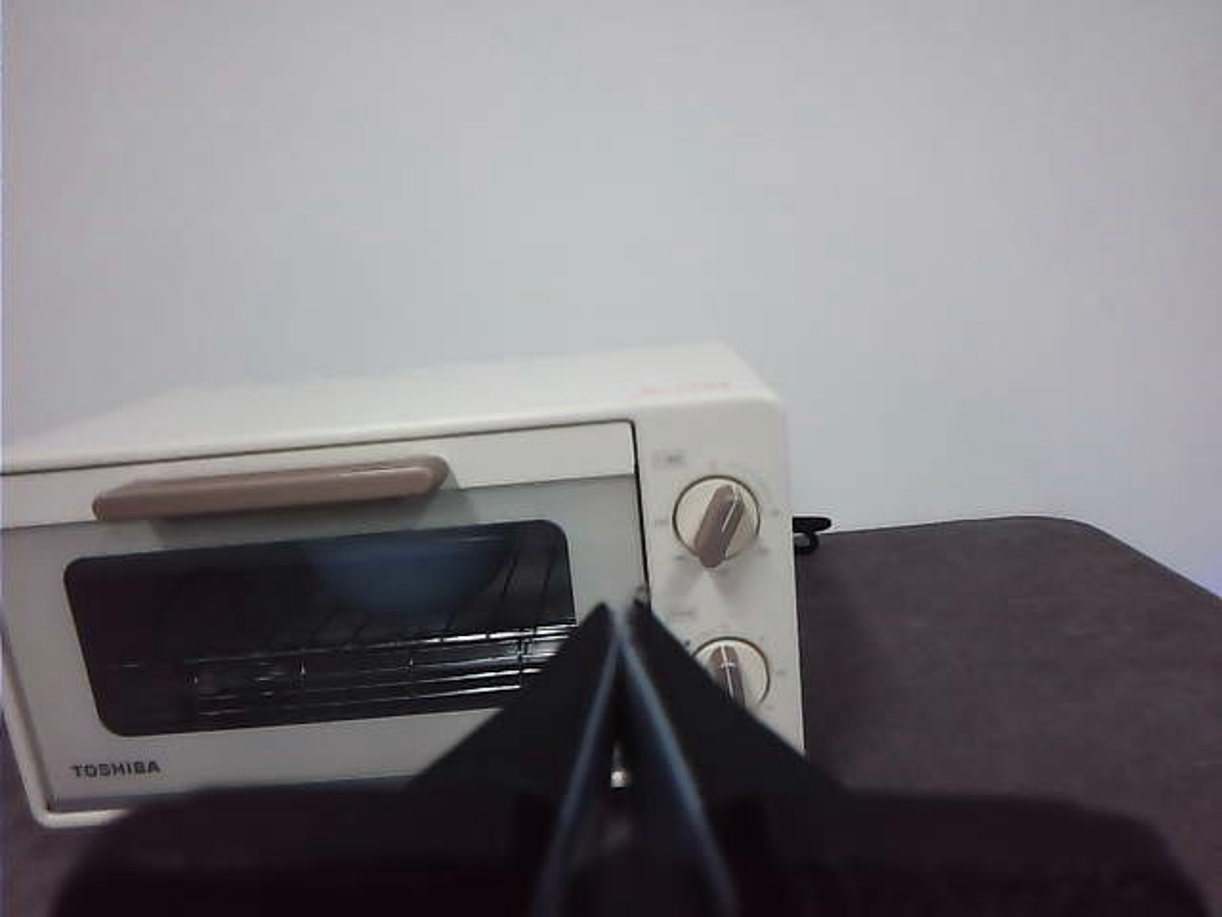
The width across the knob at (715,511) works out to four centimetres.
From the viewpoint of this photo, the handle at (417,476) is thirty-four centimetres away.
